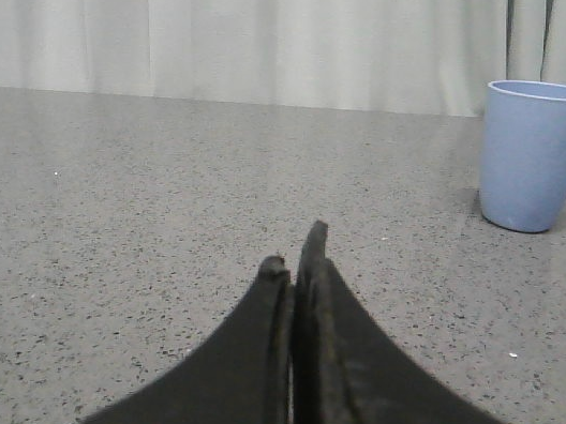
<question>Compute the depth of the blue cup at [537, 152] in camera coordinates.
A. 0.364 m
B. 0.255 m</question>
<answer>A.</answer>
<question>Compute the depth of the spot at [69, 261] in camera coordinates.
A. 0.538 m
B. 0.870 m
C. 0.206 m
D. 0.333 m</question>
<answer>D.</answer>
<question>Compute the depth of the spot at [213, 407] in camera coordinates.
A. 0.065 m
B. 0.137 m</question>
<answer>A.</answer>
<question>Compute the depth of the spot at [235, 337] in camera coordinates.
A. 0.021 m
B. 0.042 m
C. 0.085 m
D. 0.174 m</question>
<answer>C.</answer>
